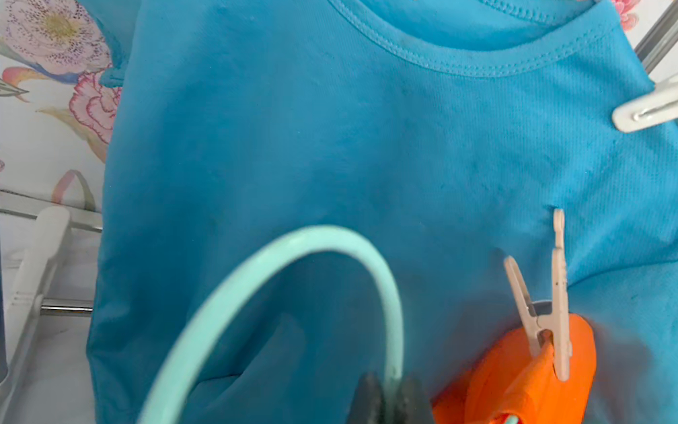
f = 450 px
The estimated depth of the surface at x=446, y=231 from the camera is 11.0 inches.
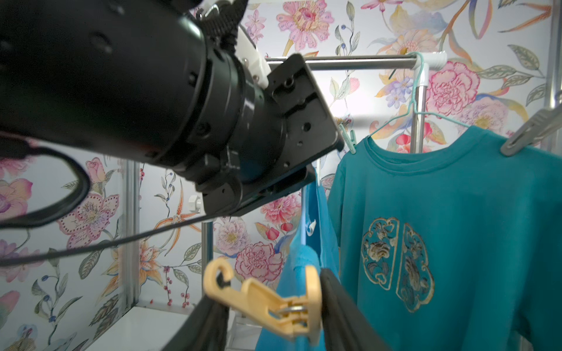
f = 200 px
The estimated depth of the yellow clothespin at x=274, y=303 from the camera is 3.4 inches.
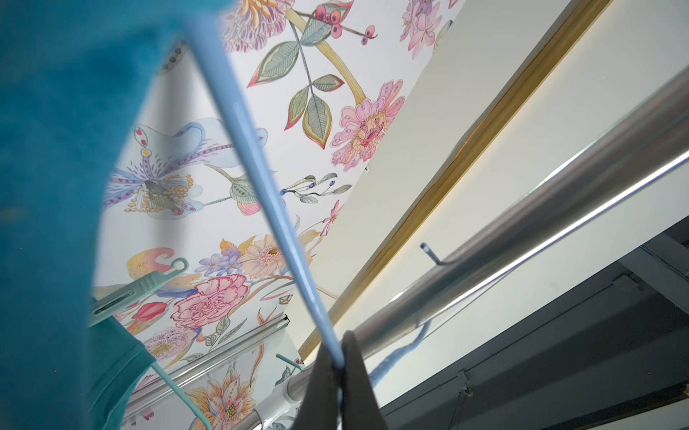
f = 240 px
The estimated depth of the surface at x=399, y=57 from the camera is 13.7 inches.
